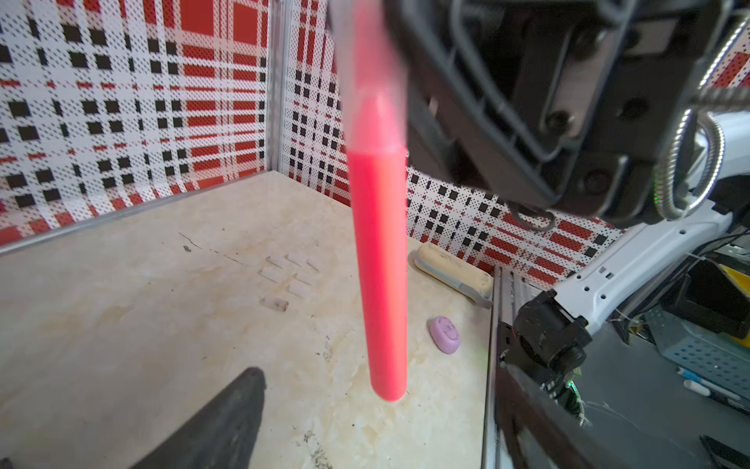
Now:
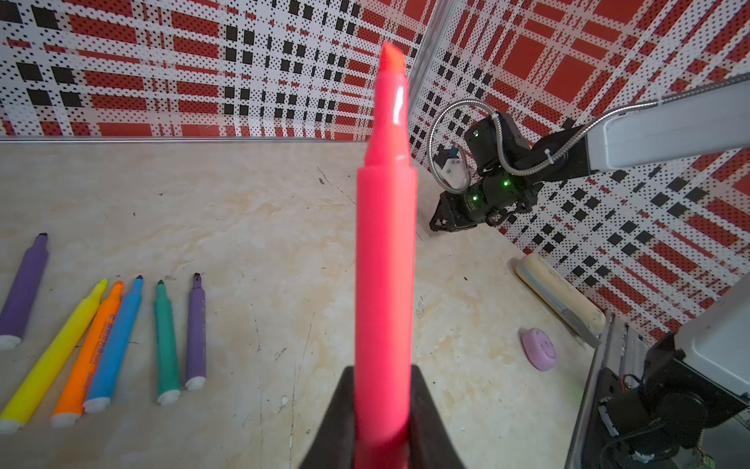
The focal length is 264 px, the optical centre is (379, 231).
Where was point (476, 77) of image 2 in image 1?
[332, 91]
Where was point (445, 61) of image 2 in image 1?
[298, 80]
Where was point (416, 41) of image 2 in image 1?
[261, 65]
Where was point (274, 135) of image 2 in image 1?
[113, 210]
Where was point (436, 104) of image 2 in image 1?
[304, 123]
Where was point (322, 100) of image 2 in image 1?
[167, 151]
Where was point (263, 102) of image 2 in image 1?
[79, 177]
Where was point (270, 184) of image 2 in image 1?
[113, 279]
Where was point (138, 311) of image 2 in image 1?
out of view
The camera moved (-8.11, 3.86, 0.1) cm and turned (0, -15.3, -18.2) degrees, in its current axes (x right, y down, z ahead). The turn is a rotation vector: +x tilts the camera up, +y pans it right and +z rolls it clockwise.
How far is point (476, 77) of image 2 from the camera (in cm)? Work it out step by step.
Same point in image 1: (332, 91)
Lens distortion: small, but non-square pixels can throw off triangulation
Depth ≈ 70.1 cm
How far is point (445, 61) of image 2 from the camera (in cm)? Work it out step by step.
Same point in image 1: (298, 80)
Lens distortion: small, but non-square pixels can throw off triangulation
Depth ≈ 74.6 cm
